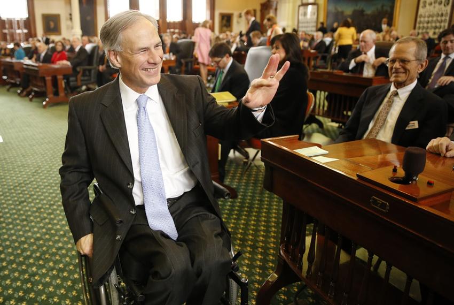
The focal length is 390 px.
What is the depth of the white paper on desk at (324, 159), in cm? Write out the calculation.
Opposite edges: (312, 157), (335, 161)
Actual size across the view ≈ 9.6 cm
Size in the image = √((335 - 312)² + (161 - 157)²) = 23 px
Distance = focal length × actual size / size in the image = 390 × 9.6 / 23 = 162.8 cm
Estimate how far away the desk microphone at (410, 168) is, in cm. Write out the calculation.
Opposite edges: (421, 148), (401, 184)
Actual size across the view ≈ 13.2 cm
Size in the image = √((421 - 401)² + (184 - 148)²) = 41 px
Distance = focal length × actual size / size in the image = 390 × 13.2 / 41 = 125.6 cm
